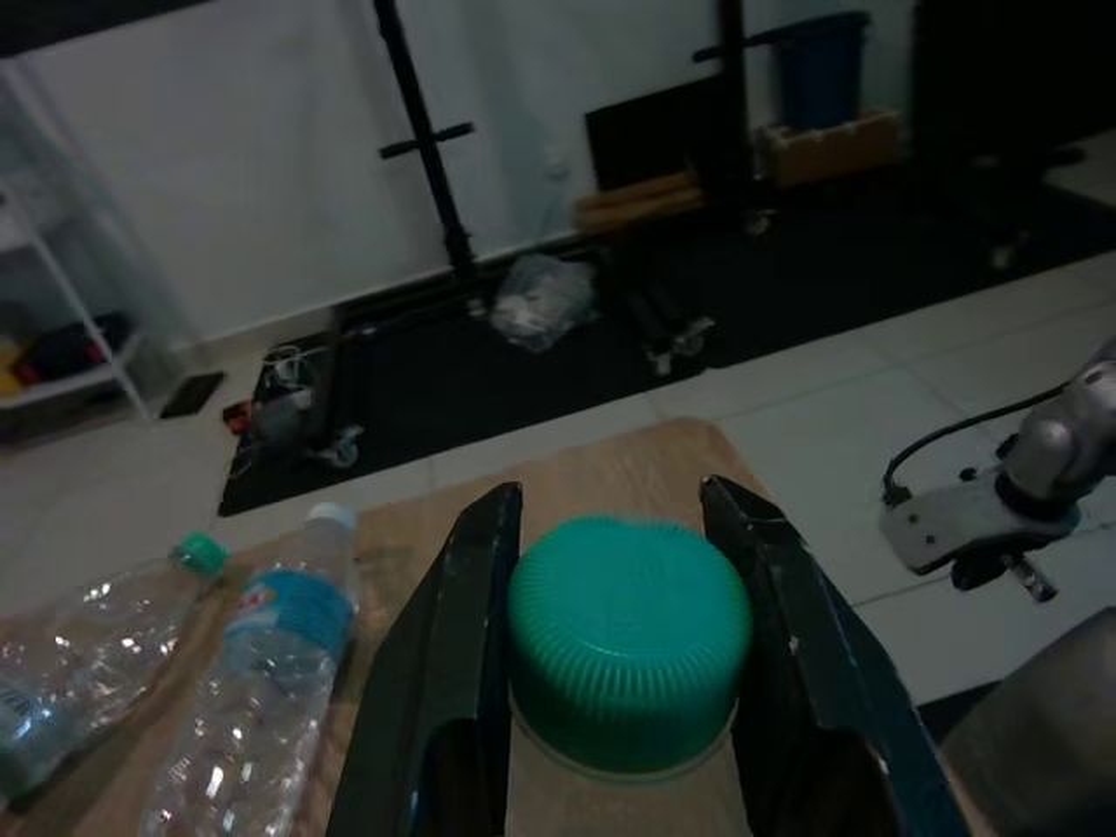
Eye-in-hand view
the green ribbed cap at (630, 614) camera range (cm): 7.6
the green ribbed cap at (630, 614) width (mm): 26
